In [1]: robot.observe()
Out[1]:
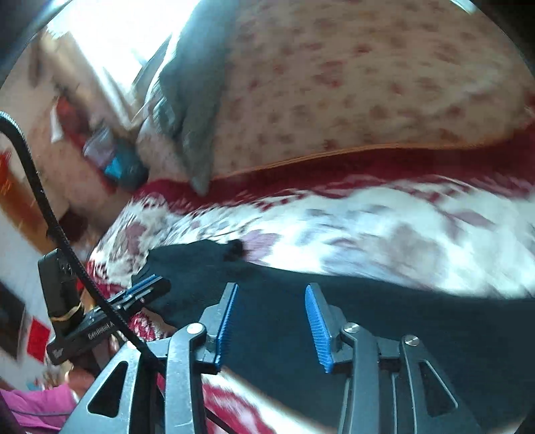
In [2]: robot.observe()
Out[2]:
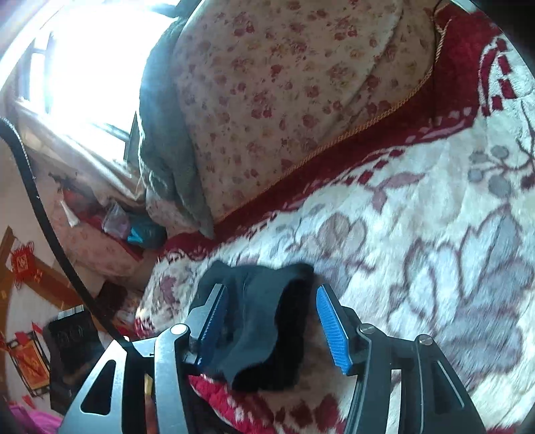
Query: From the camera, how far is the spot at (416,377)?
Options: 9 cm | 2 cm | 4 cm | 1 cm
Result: 4 cm
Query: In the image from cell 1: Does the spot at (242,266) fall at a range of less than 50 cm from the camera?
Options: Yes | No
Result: Yes
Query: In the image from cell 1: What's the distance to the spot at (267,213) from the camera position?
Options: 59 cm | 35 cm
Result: 35 cm
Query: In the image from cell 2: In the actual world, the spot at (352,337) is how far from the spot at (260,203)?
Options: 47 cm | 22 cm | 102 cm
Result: 47 cm
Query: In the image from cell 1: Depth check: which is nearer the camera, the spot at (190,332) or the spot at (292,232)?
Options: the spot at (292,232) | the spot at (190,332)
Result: the spot at (190,332)
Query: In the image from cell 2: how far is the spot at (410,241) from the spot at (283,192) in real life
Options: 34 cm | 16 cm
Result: 34 cm
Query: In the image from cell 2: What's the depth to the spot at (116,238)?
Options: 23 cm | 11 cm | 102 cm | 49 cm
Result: 102 cm
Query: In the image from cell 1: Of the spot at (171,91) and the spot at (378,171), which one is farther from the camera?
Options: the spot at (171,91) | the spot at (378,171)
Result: the spot at (171,91)
